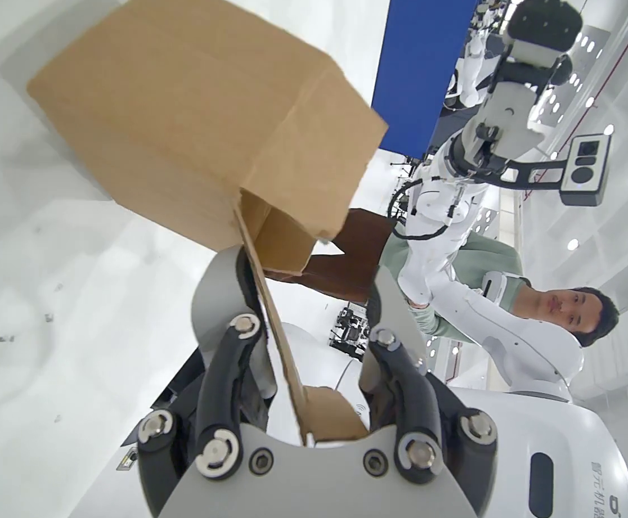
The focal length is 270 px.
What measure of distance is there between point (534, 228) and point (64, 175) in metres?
8.257

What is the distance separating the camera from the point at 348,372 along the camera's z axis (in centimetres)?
40.0

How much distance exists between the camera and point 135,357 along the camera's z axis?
20.8 centimetres

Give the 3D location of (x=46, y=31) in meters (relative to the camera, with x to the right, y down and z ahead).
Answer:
(-0.108, -0.093, 0.100)

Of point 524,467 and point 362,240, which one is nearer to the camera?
point 524,467

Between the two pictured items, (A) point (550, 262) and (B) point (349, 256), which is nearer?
(B) point (349, 256)

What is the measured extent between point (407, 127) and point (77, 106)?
1157 millimetres

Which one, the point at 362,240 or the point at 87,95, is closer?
the point at 87,95

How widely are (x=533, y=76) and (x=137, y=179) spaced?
0.330 meters

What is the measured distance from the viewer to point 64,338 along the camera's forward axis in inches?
5.89

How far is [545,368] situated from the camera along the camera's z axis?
0.405 metres

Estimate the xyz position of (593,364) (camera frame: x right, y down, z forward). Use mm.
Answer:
(4655, 1728, 4028)

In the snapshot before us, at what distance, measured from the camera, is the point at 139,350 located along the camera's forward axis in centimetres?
20.9

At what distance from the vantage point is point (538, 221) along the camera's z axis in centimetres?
626.1

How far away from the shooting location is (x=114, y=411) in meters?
0.202

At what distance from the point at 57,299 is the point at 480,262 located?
1191 millimetres

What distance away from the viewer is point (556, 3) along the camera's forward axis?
199 millimetres
